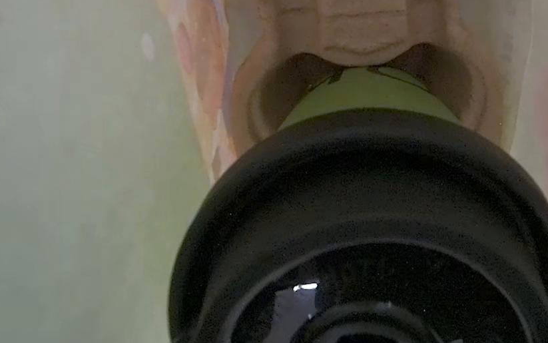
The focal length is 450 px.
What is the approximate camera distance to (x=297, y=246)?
8.3cm

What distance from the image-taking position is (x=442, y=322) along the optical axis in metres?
0.084

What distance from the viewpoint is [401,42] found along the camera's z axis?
0.151 meters

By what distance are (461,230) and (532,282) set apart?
17 millimetres

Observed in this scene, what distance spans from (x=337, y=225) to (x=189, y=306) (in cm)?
4.1

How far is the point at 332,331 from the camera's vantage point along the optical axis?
88mm

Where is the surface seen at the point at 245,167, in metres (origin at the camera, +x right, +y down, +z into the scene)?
(-0.005, -0.001, 0.096)

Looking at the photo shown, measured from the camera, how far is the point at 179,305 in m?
0.106

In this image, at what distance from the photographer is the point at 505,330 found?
0.083m

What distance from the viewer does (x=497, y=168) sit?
8.6cm

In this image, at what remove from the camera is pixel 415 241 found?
0.260 ft

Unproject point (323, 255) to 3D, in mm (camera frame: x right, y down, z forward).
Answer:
(10, 14, 85)

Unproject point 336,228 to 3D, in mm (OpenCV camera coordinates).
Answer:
(12, 9, 81)

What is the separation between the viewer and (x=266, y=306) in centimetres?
9.0

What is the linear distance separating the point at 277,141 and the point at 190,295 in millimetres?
35
